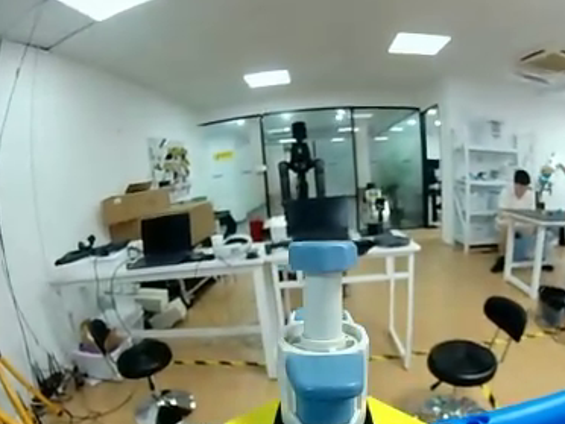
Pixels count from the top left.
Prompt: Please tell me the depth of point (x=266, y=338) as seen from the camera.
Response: Depth: 169 centimetres.

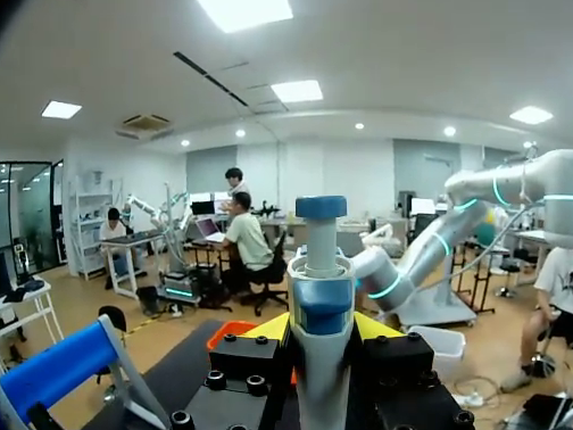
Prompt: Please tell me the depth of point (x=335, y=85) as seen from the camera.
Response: Depth: 277 centimetres.

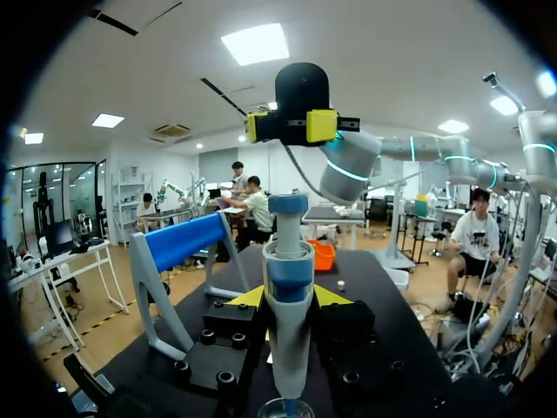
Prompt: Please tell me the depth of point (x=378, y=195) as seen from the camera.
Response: Depth: 520 centimetres.

